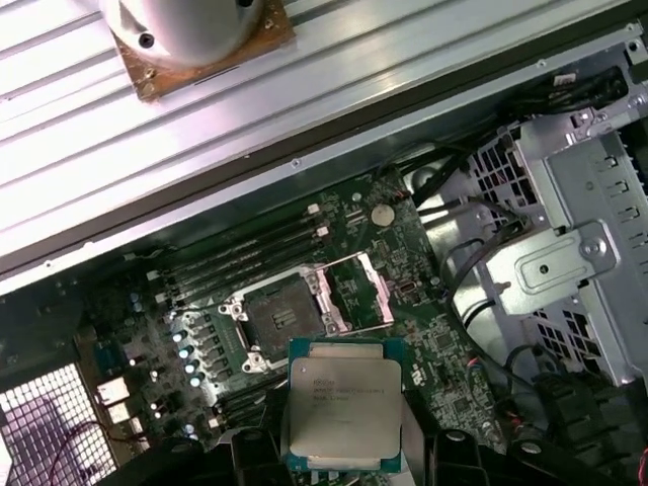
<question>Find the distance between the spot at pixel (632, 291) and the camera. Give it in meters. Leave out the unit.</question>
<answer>0.271</answer>
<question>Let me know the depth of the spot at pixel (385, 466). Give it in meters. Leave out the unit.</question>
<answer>0.153</answer>
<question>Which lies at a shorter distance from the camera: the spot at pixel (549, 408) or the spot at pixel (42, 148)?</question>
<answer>spot at pixel (549, 408)</answer>
